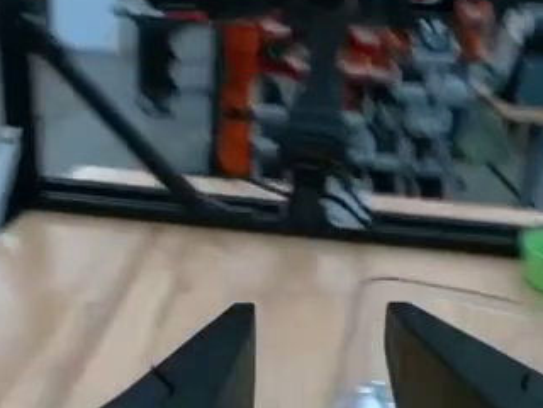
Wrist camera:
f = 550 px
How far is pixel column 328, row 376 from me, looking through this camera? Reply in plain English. Pixel column 328, row 376 sits 44.4 centimeters from the camera.
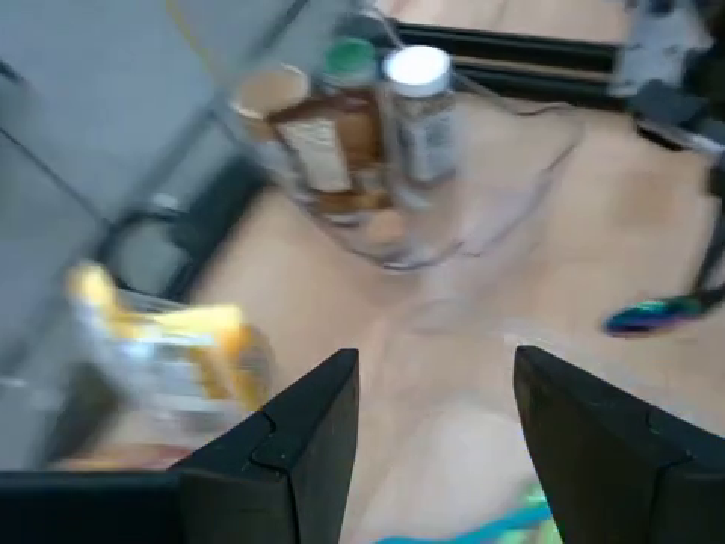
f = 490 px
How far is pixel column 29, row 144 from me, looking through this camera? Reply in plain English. Pixel column 29, row 144 sits 211.1 centimeters from the camera.
